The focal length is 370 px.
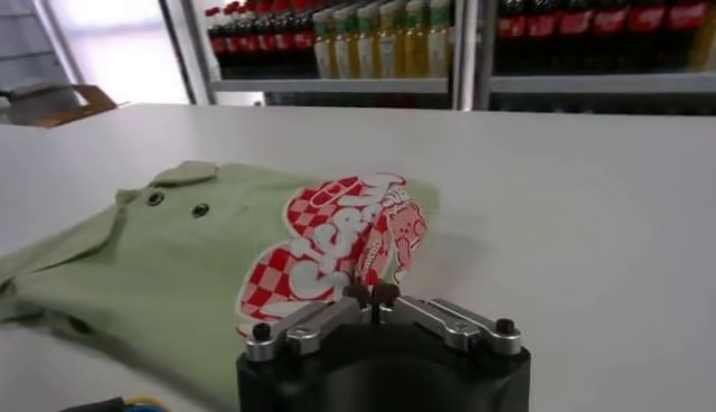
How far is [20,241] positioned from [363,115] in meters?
0.441

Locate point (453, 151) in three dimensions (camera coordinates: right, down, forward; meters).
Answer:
(0.109, -0.070, 0.440)

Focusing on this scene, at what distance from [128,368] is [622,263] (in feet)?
1.078

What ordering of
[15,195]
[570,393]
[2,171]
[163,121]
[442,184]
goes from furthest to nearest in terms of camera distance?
[163,121]
[2,171]
[15,195]
[442,184]
[570,393]

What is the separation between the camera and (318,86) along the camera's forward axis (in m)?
1.192

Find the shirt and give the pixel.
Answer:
[189, 252]

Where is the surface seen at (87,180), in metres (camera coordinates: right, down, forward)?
(-0.359, -0.039, 0.481)

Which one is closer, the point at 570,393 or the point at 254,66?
the point at 570,393

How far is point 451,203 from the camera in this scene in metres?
0.346

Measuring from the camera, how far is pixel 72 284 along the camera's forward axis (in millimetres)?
267

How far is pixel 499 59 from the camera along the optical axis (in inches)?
38.53

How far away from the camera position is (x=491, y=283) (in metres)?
0.253

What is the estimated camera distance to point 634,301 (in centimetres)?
22.7

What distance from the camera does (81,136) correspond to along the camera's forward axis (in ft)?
2.162

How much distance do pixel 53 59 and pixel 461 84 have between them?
10.112 feet

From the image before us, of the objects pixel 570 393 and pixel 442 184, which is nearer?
pixel 570 393

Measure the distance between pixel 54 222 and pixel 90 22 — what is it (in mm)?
2715

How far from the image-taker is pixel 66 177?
500 millimetres
